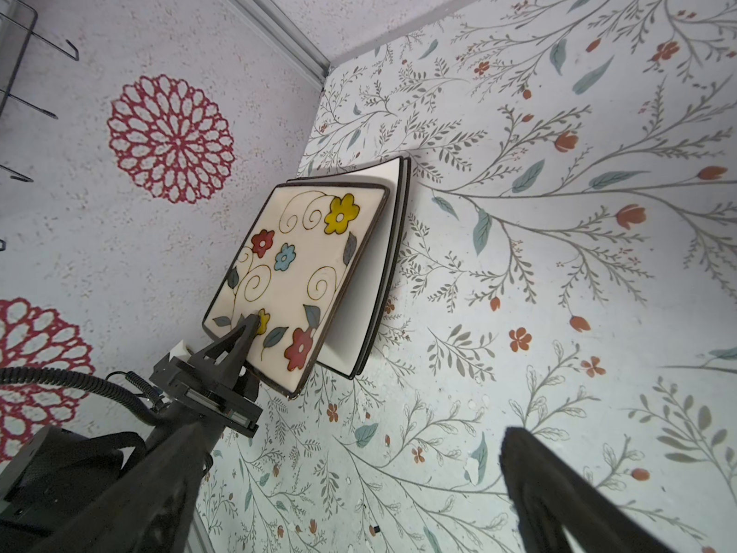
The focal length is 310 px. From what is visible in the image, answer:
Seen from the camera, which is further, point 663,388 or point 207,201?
point 207,201

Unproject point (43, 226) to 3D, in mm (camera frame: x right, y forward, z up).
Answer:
(-408, 368, 59)

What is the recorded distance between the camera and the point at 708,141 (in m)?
0.197

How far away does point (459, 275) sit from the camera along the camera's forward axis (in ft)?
0.926

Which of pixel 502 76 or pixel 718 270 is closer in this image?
pixel 718 270

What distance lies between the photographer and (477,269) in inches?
10.73

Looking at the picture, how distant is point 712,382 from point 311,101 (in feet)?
2.117

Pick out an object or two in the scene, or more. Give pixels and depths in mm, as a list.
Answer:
- floral plate (299, 267): 351 mm
- white plate (349, 338): 308 mm

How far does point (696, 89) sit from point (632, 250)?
0.105 meters

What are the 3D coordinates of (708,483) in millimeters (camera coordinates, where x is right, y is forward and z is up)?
(173, 168, -98)

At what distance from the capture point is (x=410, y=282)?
316mm

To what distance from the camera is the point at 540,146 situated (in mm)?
263

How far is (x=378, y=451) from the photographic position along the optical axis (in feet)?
0.964

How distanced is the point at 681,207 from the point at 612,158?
5.2cm

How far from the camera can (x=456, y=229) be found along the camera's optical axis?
296 millimetres

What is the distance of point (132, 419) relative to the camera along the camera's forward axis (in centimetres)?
47.7

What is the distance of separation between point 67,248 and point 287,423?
35.9 centimetres

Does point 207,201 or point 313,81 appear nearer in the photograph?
point 207,201
